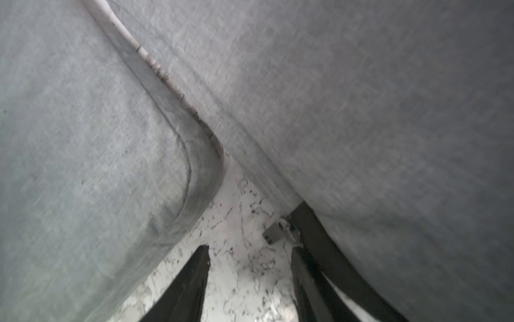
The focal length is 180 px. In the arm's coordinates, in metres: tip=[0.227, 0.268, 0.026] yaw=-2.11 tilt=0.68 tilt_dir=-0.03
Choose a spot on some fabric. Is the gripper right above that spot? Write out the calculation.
Fabric: pixel (111, 167)
Going straight down, the gripper lands at: (263, 251)
Gap right in the image ≈ -0.073 m
Gap up in the image ≈ 0.046 m
Image right, in the arm's axes = (cos(yaw), sin(yaw)) = (cos(-2.11), sin(-2.11)) = (-0.513, -0.858)
Image up, in the arm's axes = (-sin(yaw), cos(yaw)) = (0.858, -0.513)
Move = gap right × image right + gap up × image up = -0.073 × (-0.513, -0.858) + 0.046 × (0.858, -0.513) = (0.077, 0.039) m
New position = tip + move = (0.227, 0.268) + (0.077, 0.039) = (0.304, 0.307) m
Length of the move = √(0.077² + 0.039²) = 0.086 m
Lined up (within 0.02 m)? 0.086 ≥ 0.02, so no
